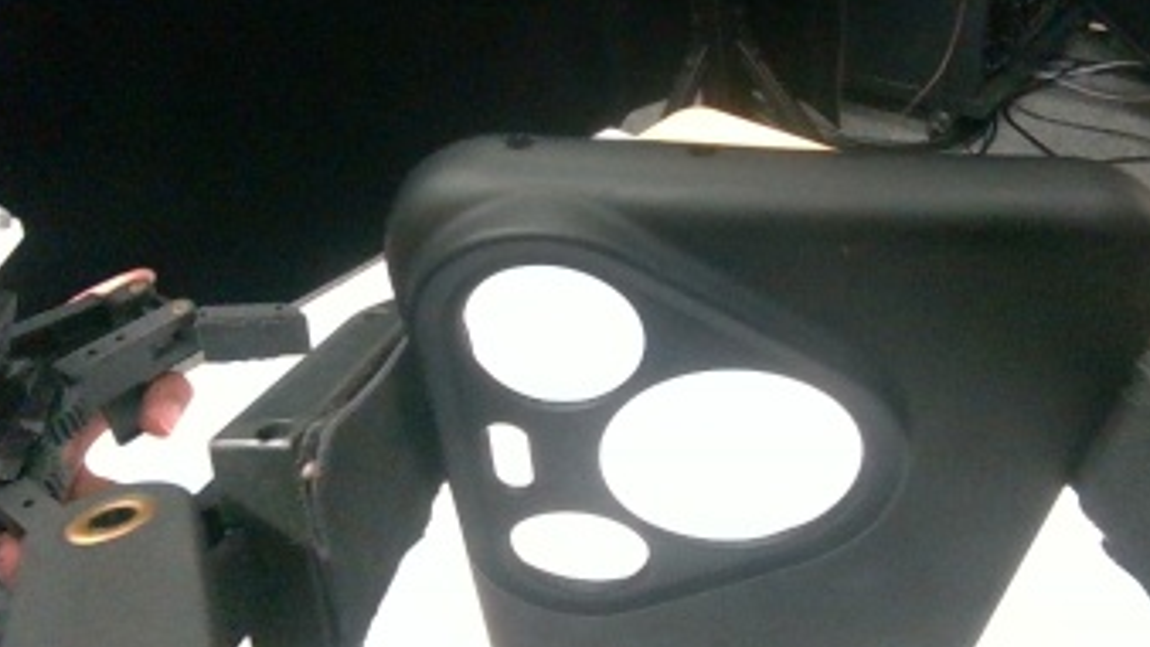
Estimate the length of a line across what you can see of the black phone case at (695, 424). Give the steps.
Actual size ~ 7.2 cm
Edge pixels: (437, 414), (1086, 440)
Size in the image = sqrt((1086 - 437)**2 + (440 - 414)**2) = 650 px
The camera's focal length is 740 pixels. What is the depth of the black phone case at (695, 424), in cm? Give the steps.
Distance from the camera = focal length * actual size / size in the image = 740 * 7.2 / 650 = 8.2 cm
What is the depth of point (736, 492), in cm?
8.4
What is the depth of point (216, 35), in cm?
92.4
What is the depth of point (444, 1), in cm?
116.6
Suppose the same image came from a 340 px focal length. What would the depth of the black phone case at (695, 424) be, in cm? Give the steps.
Distance from the camera = focal length * actual size / size in the image = 340 * 7.2 / 650 = 3.8 cm
